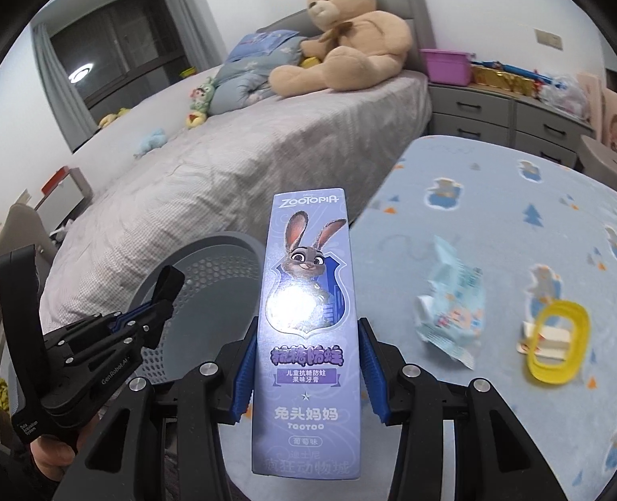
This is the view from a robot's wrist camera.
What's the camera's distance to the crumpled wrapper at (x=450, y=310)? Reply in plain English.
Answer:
The camera's distance to the crumpled wrapper at (x=450, y=310) comes out to 163 mm.
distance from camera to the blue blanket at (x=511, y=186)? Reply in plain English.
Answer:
Along the camera's viewing axis, the blue blanket at (x=511, y=186) is 294 mm out.
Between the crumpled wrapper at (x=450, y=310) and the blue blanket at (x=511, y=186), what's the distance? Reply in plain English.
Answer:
The Euclidean distance from the crumpled wrapper at (x=450, y=310) to the blue blanket at (x=511, y=186) measures 304 mm.
